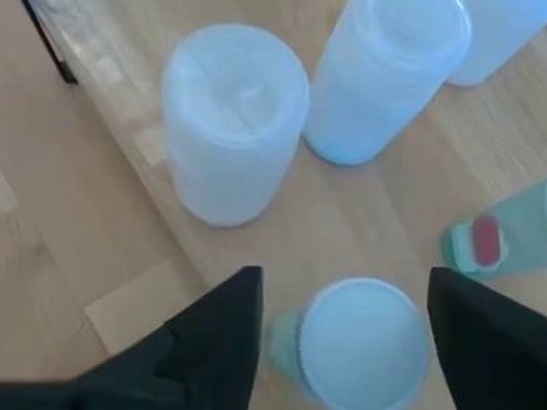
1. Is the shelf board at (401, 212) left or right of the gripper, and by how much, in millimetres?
Right: 25mm
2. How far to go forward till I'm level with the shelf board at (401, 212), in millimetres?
58mm
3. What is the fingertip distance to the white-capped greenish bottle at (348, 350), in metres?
0.022m
